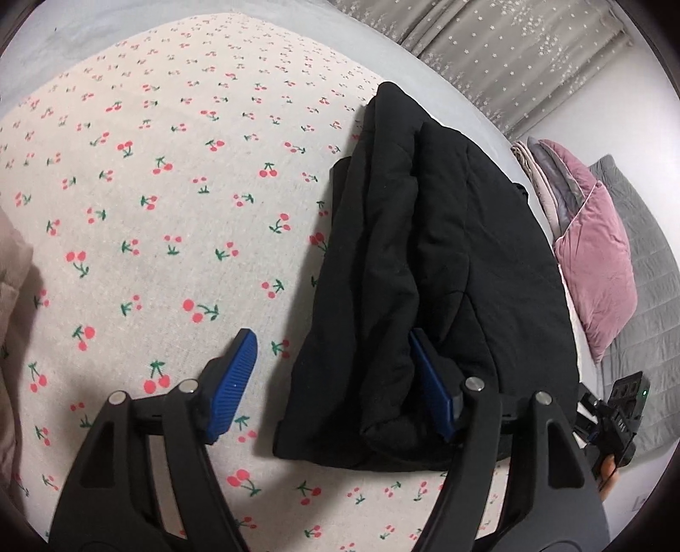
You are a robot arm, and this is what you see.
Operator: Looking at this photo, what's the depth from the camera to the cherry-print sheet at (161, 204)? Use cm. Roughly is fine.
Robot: It's about 14 cm away.
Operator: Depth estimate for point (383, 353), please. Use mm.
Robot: It's roughly 112 mm from the lens.
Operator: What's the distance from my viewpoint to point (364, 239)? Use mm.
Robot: 158 mm or so.
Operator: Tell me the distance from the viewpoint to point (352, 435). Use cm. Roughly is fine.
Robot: That's 11 cm.
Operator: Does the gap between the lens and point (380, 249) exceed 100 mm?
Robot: Yes.
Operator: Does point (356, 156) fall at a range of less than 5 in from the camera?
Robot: No.
